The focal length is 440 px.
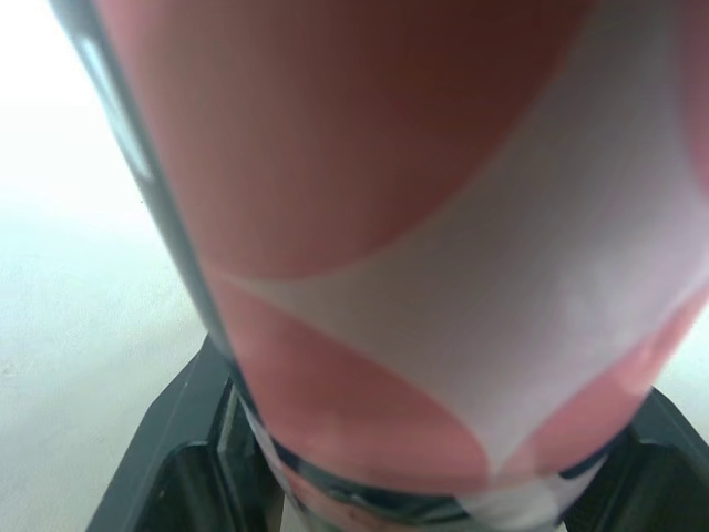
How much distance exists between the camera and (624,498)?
0.209 feet

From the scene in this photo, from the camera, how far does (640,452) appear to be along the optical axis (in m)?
0.062

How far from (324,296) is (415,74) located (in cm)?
2.5

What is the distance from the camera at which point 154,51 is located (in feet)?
0.133

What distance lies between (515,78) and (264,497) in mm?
65

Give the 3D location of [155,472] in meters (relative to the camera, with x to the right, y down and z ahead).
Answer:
(-0.026, 0.027, 0.055)

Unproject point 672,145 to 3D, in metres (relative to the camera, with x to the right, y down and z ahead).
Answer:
(0.033, -0.012, 0.045)

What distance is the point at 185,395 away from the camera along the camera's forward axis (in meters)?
0.064

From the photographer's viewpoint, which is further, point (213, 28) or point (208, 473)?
point (208, 473)

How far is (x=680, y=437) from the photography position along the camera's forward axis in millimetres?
62

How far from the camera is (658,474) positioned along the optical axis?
0.062 metres

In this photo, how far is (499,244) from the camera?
4.6 centimetres

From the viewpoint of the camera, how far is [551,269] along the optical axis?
0.158ft

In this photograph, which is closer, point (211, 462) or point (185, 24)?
point (185, 24)

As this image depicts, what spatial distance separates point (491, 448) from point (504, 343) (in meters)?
0.018

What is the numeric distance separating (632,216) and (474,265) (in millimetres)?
18

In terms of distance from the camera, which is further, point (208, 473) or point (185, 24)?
point (208, 473)

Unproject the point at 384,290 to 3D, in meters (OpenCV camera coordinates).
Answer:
(0.003, 0.003, 0.049)

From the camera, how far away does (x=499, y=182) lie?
0.043 metres
